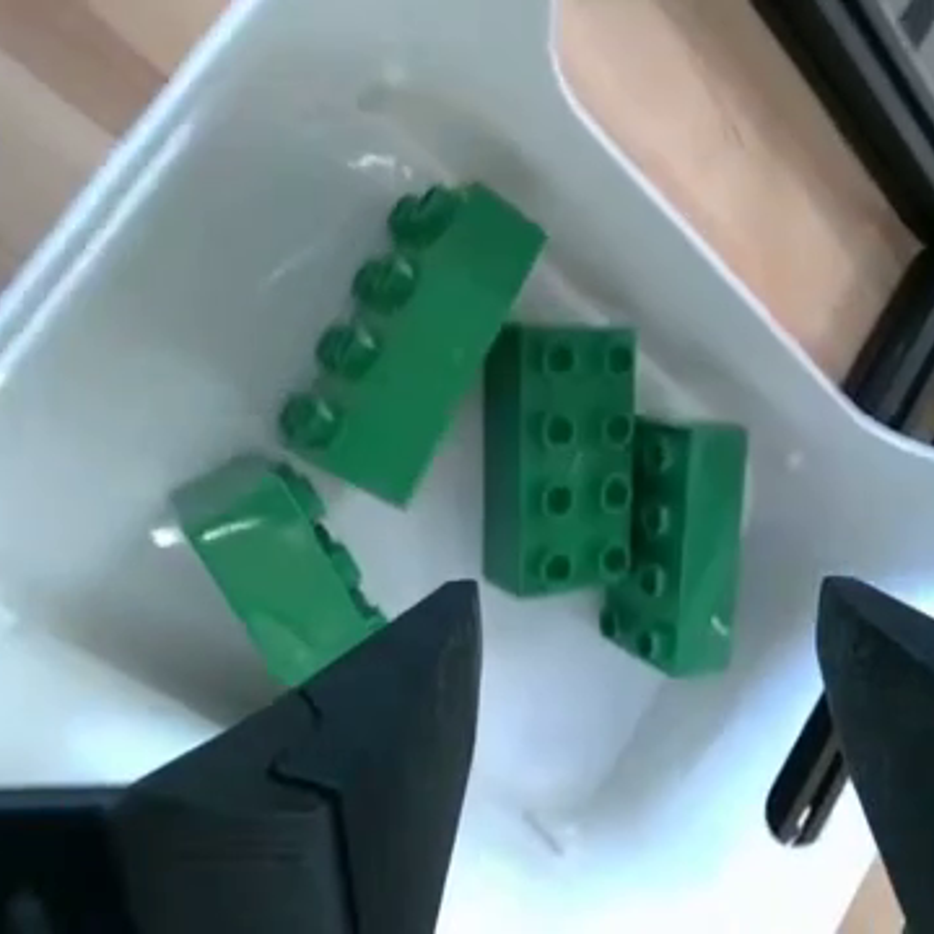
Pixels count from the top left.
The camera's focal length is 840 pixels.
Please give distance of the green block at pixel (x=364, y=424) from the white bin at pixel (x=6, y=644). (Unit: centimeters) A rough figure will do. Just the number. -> 9
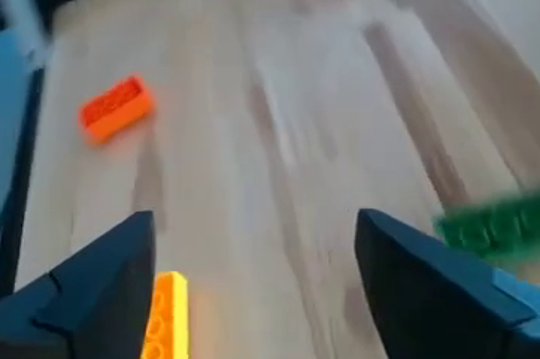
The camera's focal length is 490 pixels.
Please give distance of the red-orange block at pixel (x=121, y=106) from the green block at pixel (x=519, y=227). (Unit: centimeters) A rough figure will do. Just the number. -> 30
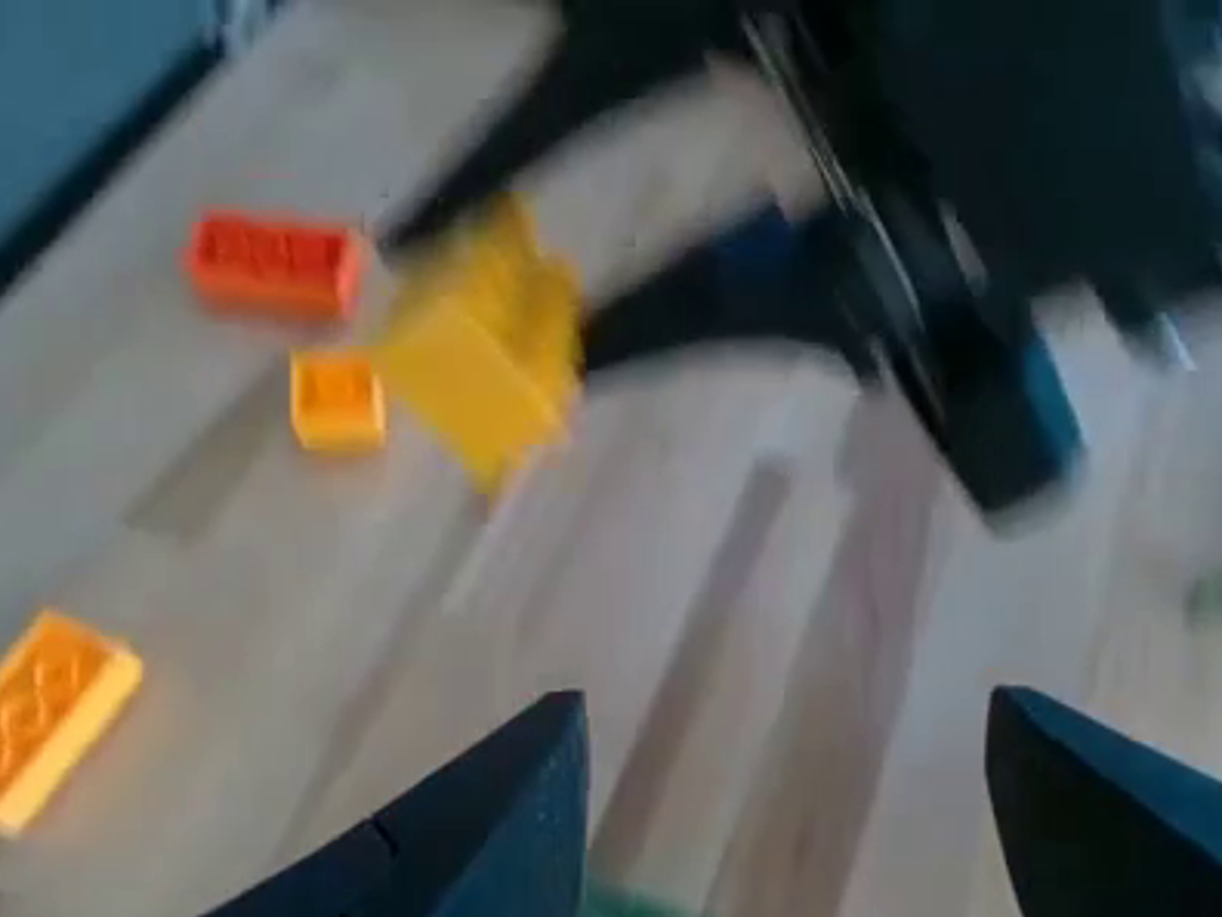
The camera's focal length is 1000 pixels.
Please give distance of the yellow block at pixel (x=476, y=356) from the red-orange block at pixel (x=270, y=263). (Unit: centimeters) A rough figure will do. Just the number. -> 28
